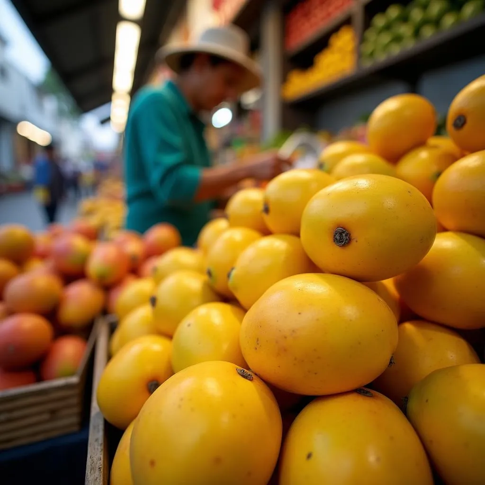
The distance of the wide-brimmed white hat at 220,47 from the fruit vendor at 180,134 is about 33.3 cm.
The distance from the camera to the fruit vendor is 121.2 cm.
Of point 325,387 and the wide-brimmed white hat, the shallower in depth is point 325,387.
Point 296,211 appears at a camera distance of 62.7 cm.
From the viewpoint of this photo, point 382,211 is 52.4 cm away.
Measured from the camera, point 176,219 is 129.0 cm away.
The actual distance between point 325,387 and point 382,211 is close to 24.2 cm.
